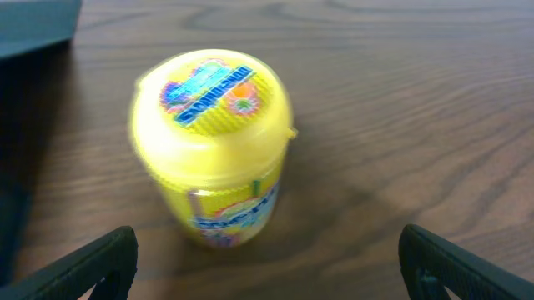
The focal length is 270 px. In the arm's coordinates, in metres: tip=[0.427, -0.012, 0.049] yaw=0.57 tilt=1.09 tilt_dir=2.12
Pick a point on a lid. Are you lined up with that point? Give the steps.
Lid: pixel (212, 124)
Going straight down, the gripper lands at: (260, 284)
Error right in the picture ≈ -0.017 m
Error up in the picture ≈ 0.025 m
Picture right, in the arm's axes = (cos(yaw), sin(yaw)) = (cos(0.57), sin(0.57)) = (0.842, 0.540)
Picture up, in the arm's axes = (-sin(yaw), cos(yaw)) = (-0.540, 0.842)
Move = error right · picture right + error up · picture up = -0.017 · (0.842, 0.540) + 0.025 · (-0.540, 0.842) = (-0.028, 0.012) m
Target = tip + move = (0.427, -0.012) + (-0.028, 0.012) = (0.399, 0.000) m
Distance to move = √((-0.028)² + 0.012²) = 0.030 m
Lined up (within 0.02 m)? 0.030 ≥ 0.02, so no
